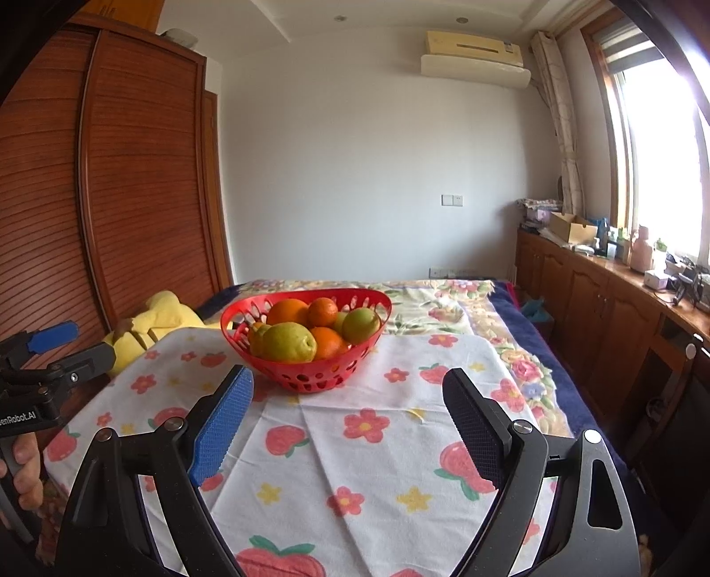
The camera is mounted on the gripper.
### Could you estimate how far the spot at (522, 234) is from the camera, in feet?
approx. 5.9 ft

### what is distance between the spot at (426, 130) and the spot at (500, 228)
Use feet.
approx. 3.2 ft

### What's the z-distance of the spot at (254, 267) from the camera, in feet?
approx. 7.9 ft

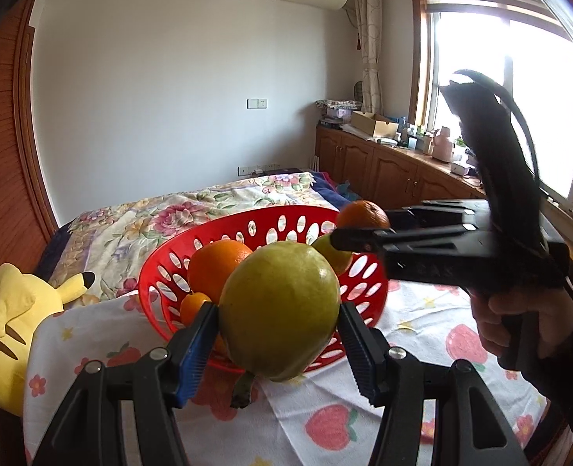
### Could you estimate how far the spot at (270, 217) is from the camera, in feet?
approx. 1.1 ft

### what is distance between the spot at (380, 58) and the spot at (295, 47)
Use feet.
approx. 2.4 ft

### What's the z-distance of the spot at (257, 231) from the camera, in feet?
approx. 1.1 ft

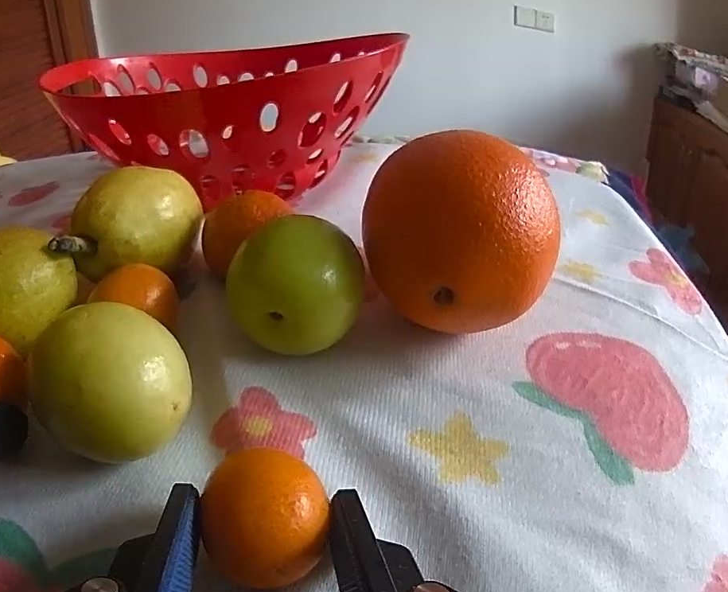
### Could you estimate how far the spot at (63, 177) is from the camera, in feet?
approx. 1.2 ft

### what is distance between the spot at (415, 115) and the spot at (63, 177)
Use feet.
approx. 6.1 ft

### What's the z-distance of the spot at (505, 280) from the camera, in feet?
approx. 0.5 ft

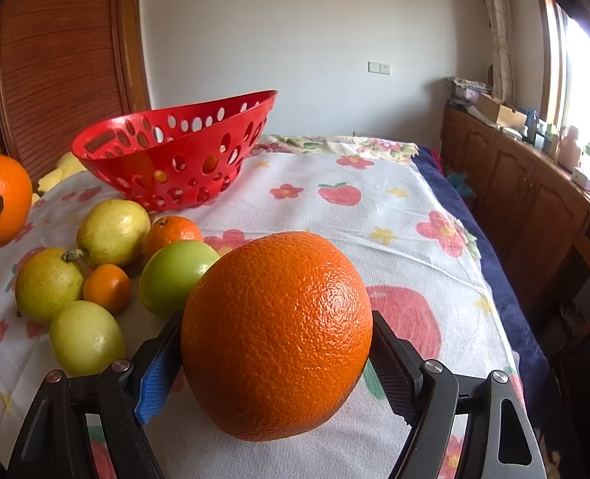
### Could you estimate how far the spot at (132, 125) is from the camera, in feet?
approx. 1.0 ft

### what is distance between the spot at (231, 446) and the spot at (357, 232)
Use feet.
approx. 0.6 ft

### What's the z-distance of the spot at (250, 375) from the camera, in feet?
approx. 0.2 ft

